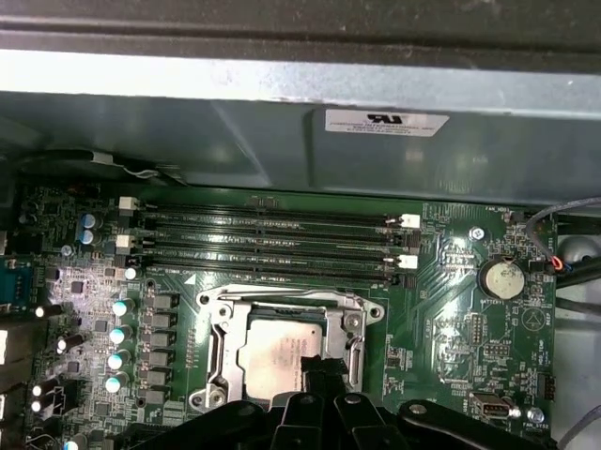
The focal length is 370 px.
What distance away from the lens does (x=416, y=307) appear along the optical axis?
7.88 inches

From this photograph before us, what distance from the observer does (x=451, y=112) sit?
5.8 cm

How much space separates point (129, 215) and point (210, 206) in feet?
0.140

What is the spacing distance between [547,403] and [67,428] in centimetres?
26.2

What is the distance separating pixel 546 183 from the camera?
0.150 meters

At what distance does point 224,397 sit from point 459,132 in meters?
0.172

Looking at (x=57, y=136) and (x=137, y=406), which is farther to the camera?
(x=137, y=406)

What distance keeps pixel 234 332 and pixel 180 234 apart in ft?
0.203

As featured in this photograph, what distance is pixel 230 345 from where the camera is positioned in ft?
0.648

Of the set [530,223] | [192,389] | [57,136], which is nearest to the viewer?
[57,136]

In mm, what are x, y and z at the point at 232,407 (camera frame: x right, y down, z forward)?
(-19, 51, 105)

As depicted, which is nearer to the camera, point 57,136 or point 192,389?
point 57,136

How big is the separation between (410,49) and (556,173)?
0.357ft

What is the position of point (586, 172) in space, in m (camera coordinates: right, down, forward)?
(0.100, -0.020, 0.128)

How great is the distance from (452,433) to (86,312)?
0.197 m

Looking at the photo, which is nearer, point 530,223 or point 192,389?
point 530,223

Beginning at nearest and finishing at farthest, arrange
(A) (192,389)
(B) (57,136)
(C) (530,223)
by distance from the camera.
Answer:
(B) (57,136), (C) (530,223), (A) (192,389)

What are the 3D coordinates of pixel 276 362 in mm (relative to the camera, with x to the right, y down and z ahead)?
(-13, 70, 195)

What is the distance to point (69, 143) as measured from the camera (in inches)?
5.97

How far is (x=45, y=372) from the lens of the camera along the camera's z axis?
0.208 meters

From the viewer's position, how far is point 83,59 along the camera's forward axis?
0.198ft

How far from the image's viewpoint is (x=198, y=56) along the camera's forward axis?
59mm

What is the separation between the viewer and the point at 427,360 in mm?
199
